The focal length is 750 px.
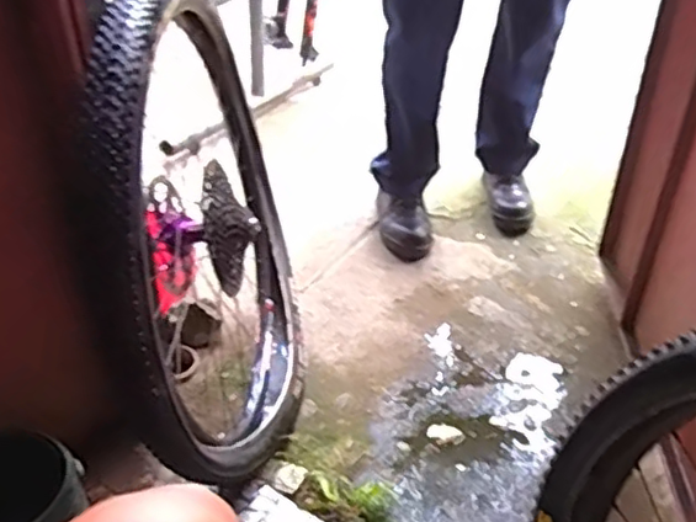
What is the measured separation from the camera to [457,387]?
126.5 cm

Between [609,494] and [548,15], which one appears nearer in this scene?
[609,494]

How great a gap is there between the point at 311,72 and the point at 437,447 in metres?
1.39

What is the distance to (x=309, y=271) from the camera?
153.1cm

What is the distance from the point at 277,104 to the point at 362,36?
16.78 inches

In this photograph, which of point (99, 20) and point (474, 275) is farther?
point (474, 275)

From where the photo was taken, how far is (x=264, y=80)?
2071 millimetres

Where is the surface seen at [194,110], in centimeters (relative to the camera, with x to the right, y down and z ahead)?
(-36.8, -36.0, 187.9)

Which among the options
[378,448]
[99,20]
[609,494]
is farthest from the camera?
[378,448]

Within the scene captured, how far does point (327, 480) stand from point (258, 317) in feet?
1.20

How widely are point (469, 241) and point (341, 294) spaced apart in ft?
1.09

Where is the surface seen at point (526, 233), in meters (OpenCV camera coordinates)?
(0.397, -0.061, 1.657)

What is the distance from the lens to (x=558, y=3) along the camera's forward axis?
1.45 metres

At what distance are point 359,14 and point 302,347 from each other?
1315 mm

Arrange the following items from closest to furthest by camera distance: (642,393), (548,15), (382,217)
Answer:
(642,393) → (548,15) → (382,217)

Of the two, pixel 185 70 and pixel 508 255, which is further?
pixel 185 70

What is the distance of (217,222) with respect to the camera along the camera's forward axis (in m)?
1.03

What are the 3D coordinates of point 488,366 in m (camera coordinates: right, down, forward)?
(0.254, 0.190, 1.336)

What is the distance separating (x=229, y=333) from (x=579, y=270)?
0.73 m

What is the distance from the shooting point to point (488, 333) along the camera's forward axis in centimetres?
139.9

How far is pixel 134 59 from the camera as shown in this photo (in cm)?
80.8

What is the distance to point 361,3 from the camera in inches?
89.54

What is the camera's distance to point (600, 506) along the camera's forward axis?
71.2cm
